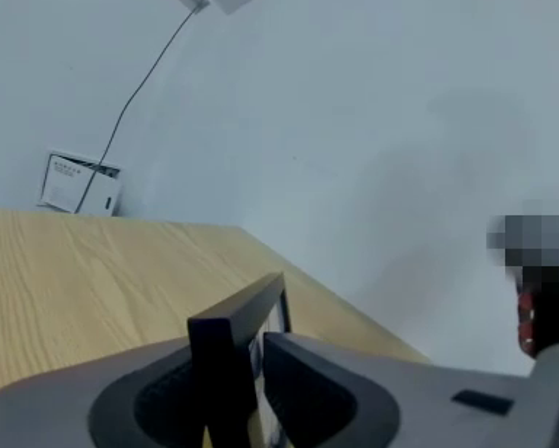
### From the camera, how far is the point at (419, 333)? Report lengths in cm. Leave out the unit.
43.8

### Is the point at (54, 296) in front of the point at (363, 130), as seen from the camera? Answer yes or no.
Yes

### From where the camera stands, is the point at (316, 79) or the point at (181, 274) closer?
point at (181, 274)

### How far into the scene is the point at (383, 239), counting from the camera? Report lengths in cm. Leave out the unit.
48.4

### Is the point at (383, 159) less than 100 centimeters out from the lens? Answer yes or no.
Yes

